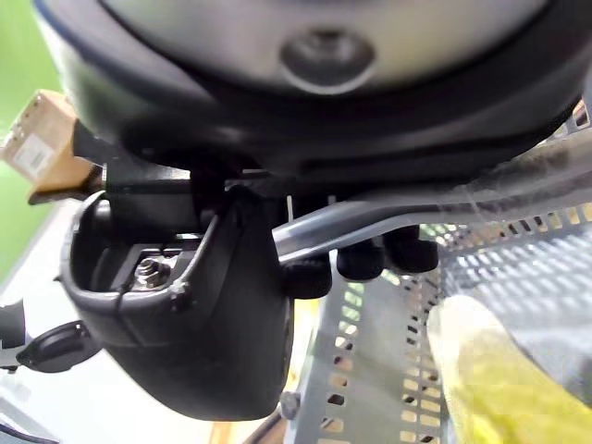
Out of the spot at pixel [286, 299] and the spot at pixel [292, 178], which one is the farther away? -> The spot at pixel [286, 299] lies farther out.
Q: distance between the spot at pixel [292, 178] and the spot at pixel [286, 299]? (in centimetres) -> ~5.0 centimeters
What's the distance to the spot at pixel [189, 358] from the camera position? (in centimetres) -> 6.6 centimeters from the camera.
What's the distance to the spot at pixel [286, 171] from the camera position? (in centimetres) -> Looks like 6.7 centimeters.
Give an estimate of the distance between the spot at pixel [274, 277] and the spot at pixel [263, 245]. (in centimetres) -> About 1.4 centimeters.
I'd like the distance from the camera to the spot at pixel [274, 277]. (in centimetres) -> That's 9.3 centimeters.
